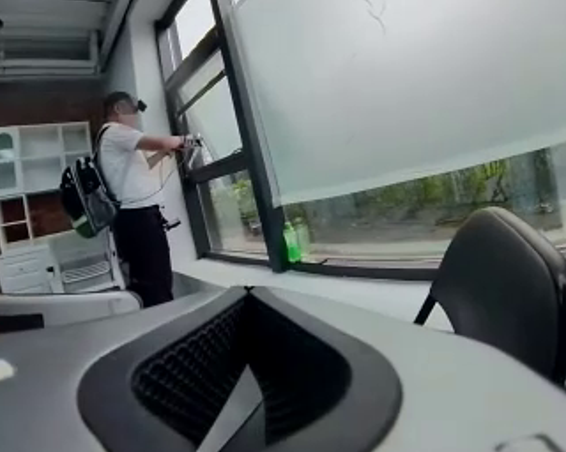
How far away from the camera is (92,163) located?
3.876 ft

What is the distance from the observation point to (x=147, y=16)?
5.338 ft

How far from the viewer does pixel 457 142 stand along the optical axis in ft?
2.629

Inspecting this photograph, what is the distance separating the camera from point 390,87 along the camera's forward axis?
34.44 inches

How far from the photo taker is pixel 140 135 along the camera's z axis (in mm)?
1252

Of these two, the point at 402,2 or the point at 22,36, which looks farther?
the point at 22,36

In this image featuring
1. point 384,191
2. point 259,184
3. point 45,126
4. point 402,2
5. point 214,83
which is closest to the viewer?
point 402,2

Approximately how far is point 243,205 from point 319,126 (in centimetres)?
81.6

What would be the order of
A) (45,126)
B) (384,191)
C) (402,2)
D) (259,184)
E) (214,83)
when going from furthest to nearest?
(45,126), (214,83), (259,184), (384,191), (402,2)

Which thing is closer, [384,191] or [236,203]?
[384,191]

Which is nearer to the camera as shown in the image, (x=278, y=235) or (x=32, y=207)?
(x=278, y=235)

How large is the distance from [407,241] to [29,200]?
9.466 ft

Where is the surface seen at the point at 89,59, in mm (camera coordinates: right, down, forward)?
(-2021, -1647, 1987)

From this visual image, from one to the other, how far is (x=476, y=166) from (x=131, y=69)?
91.66 inches

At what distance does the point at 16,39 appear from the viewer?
4.567 ft

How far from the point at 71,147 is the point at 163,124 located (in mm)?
1064

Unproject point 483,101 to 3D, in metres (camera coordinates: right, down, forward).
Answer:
(0.652, -0.355, 0.694)

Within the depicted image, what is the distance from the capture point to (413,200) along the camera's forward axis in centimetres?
100.1

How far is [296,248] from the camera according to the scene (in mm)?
1422

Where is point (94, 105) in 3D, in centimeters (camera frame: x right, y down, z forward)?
(-199.7, -119.7, 221.8)

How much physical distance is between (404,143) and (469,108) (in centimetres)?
26.1

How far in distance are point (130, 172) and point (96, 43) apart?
196.8cm

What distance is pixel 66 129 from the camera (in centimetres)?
194.6
